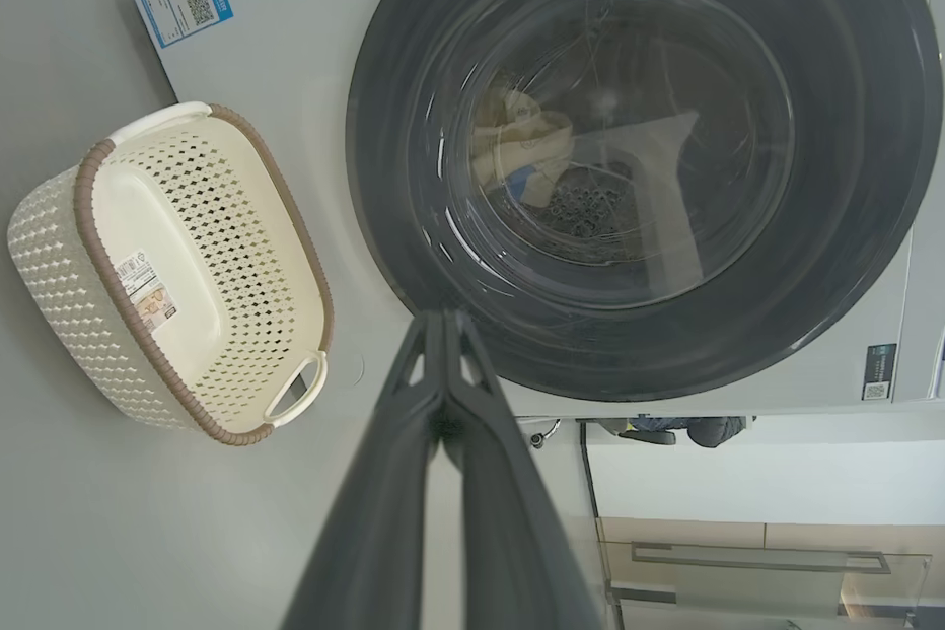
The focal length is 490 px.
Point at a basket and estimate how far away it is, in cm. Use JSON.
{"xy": [157, 240], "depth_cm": 51.6}
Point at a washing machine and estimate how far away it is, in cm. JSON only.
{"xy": [675, 129], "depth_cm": 44.1}
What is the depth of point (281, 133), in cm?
51.5
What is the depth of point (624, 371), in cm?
48.8
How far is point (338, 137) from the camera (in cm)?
49.9
